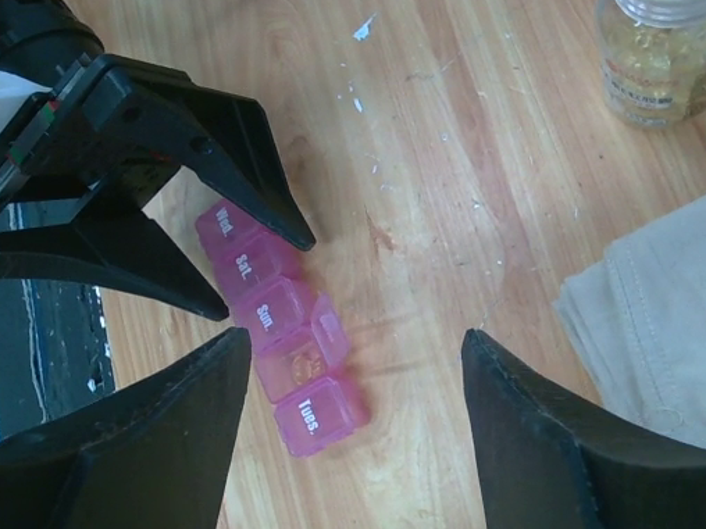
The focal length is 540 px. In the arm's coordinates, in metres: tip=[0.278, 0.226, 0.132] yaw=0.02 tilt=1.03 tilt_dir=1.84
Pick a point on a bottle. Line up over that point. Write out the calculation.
Bottle: pixel (674, 39)
Where the gripper would land: (459, 341)
Gap right in the picture ≈ 0.089 m
Gap up in the picture ≈ 0.094 m
Picture right, in the arm's axes = (cos(yaw), sin(yaw)) = (cos(0.02), sin(0.02)) = (1.000, 0.020)
Picture up, in the arm's axes = (-sin(yaw), cos(yaw)) = (-0.020, 1.000)
Move = gap right × picture right + gap up × picture up = 0.089 × (1.000, 0.020) + 0.094 × (-0.020, 1.000) = (0.087, 0.096) m
Goal = tip + move = (0.278, 0.226) + (0.087, 0.096) = (0.365, 0.322) m
Length of the move = √(0.087² + 0.096²) = 0.130 m
Lined up before the move (within 0.02 m)? 0.130 ≥ 0.02, so no
